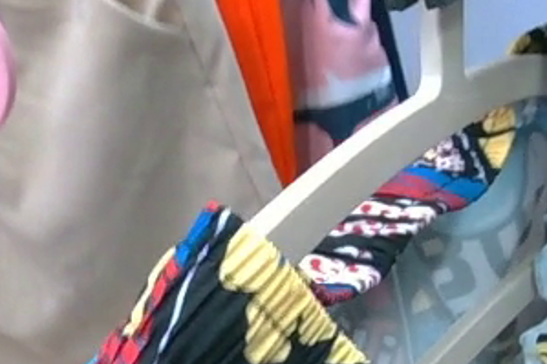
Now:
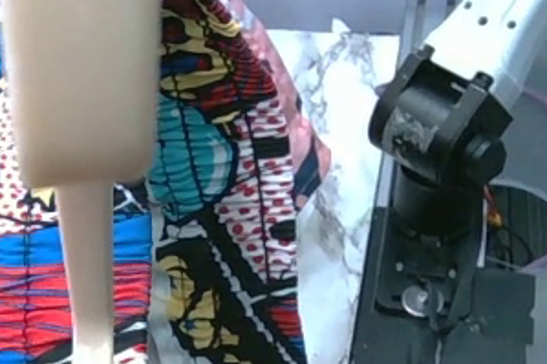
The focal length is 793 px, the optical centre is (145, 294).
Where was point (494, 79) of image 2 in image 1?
out of view
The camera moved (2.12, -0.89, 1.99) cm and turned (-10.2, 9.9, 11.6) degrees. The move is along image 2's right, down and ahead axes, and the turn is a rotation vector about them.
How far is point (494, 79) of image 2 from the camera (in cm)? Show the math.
Same point in image 1: out of view, so can't triangulate
Depth ~ 51.6 cm
